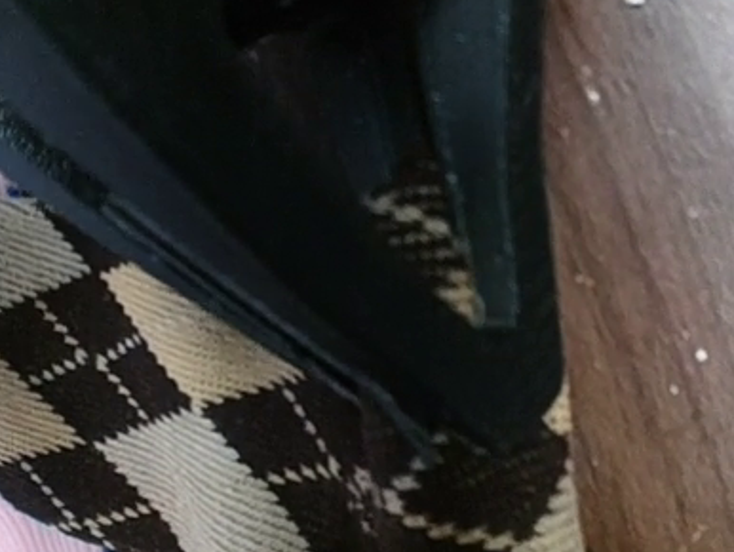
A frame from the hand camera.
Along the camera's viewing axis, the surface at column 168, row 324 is 4.6in out.
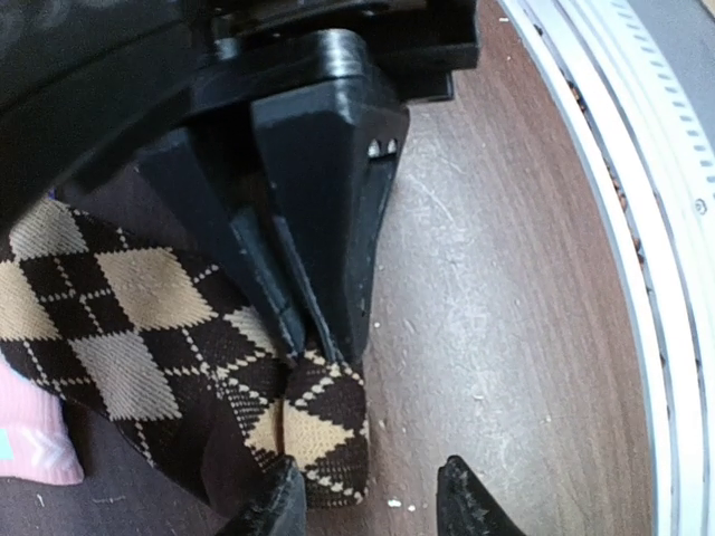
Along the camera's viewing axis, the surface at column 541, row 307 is 5.6in out.
